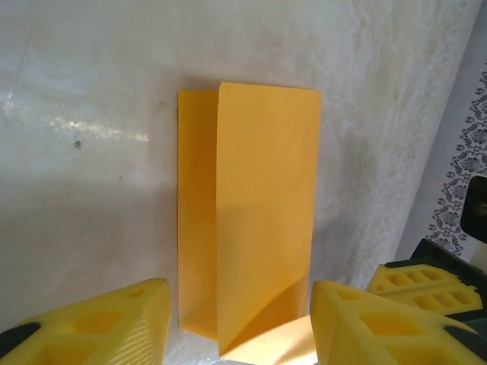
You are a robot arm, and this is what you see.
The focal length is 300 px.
> If we only count the gripper's forward direction, how far is the paper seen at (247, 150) from the fingertips? Answer in a sentence.
For the fingertips to be even with the paper, the arm must advance 3.3 centimeters.
> To aim at the paper, where should the TCP go, across and up or down? Answer in a sentence.
To point right at the paper, I need to shift 0.2 centimeters to the right and 3.6 centimeters up.
